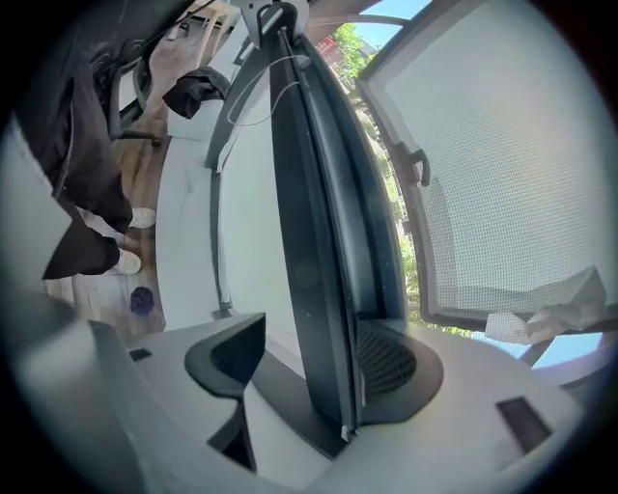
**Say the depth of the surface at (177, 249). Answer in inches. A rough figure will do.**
24 inches

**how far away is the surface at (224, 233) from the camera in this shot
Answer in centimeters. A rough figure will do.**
72 centimeters

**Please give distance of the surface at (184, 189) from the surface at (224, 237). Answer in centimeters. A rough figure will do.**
39 centimeters

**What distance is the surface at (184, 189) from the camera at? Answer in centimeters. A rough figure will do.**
66 centimeters

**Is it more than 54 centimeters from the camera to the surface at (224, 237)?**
Yes

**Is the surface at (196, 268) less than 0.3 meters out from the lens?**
No

